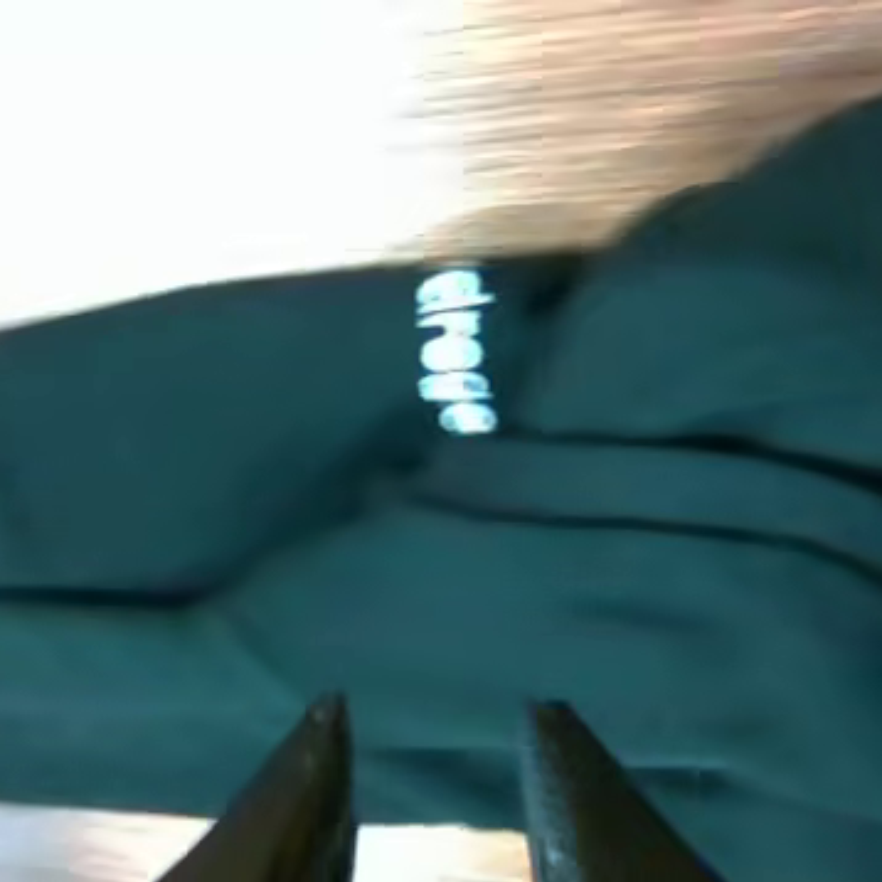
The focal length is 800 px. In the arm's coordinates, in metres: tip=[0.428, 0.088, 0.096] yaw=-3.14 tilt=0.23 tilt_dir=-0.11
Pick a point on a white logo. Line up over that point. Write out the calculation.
White logo: at (449, 299)
Spot straight below the gripper: (557, 425)
Error right in the image ~ -0.026 m
Error up in the image ~ 0.027 m
Image right, in the arm's axes = (cos(yaw), sin(yaw)) = (cos(-3.14), sin(-3.14)) = (-1.000, -0.002)
Image up, in the arm's axes = (-sin(yaw), cos(yaw)) = (0.002, -1.000)
Move = error right * image right + error up * image up = -0.026 * (-1.000, -0.002) + 0.027 * (0.002, -1.000) = (0.026, -0.027) m
Target = tip + move = (0.428, 0.088) + (0.026, -0.027) = (0.454, 0.061) m
Length of the move = sqrt(0.026**2 + (-0.027)**2) = 0.037 m
Lined up before moving (within 0.02 m)? 0.037 >= 0.02, so no
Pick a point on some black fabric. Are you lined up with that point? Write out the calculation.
Black fabric: at (838, 528)
Spot straight below the gripper: (557, 425)
Error right in the image ~ 0.065 m
Error up in the image ~ -0.020 m
Image right, in the arm's axes = (cos(yaw), sin(yaw)) = (cos(-3.14), sin(-3.14)) = (-1.000, -0.002)
Image up, in the arm's axes = (-sin(yaw), cos(yaw)) = (0.002, -1.000)
Move = error right * image right + error up * image up = 0.065 * (-1.000, -0.002) + (-0.020) * (0.002, -1.000) = (-0.065, 0.020) m
Target = tip + move = (0.428, 0.088) + (-0.065, 0.020) = (0.363, 0.108) m
Length of the move = sqrt((-0.065)**2 + 0.020**2) = 0.068 m
Lined up (within 0.02 m)? 0.068 >= 0.02, so no
